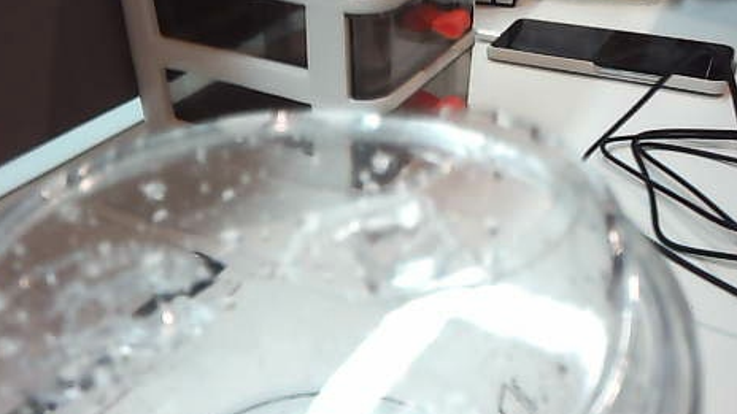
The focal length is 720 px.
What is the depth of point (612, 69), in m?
0.497
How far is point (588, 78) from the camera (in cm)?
50.2
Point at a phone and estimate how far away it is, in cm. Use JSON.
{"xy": [605, 53], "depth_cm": 51.9}
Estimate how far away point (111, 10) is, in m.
0.395
